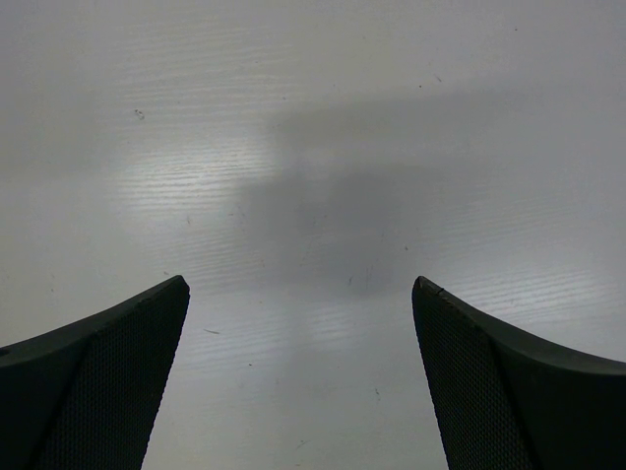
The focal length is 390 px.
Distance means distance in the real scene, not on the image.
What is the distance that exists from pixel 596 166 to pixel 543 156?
0.148ft

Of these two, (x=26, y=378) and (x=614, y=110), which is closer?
(x=26, y=378)

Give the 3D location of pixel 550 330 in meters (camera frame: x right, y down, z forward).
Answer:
(0.201, 0.081, 0.323)

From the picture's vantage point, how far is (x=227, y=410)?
0.317m

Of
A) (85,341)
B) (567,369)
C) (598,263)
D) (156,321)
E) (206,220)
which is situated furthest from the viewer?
(598,263)

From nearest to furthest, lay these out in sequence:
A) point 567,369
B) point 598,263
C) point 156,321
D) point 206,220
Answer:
point 567,369 → point 156,321 → point 206,220 → point 598,263

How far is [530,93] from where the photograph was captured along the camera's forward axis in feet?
0.938

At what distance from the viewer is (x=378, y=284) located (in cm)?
30.5

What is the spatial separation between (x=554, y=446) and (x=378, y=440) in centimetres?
30.6

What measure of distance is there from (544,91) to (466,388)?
27.6 cm

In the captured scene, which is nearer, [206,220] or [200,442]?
[206,220]

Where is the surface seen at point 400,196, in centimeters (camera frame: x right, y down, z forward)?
(6.6, -2.9, 29.4)

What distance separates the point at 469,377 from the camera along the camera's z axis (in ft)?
0.304

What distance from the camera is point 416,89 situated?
280 mm

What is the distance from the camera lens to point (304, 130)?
0.280m

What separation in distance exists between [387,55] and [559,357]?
25.1 cm

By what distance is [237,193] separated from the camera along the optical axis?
285mm

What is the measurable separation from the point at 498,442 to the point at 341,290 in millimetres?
226

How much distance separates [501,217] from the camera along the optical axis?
0.302m

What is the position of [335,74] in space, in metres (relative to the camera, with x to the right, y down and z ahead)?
(0.016, -0.114, 0.275)

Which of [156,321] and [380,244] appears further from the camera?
[380,244]

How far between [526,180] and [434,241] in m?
0.085

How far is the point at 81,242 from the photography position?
11.18 inches
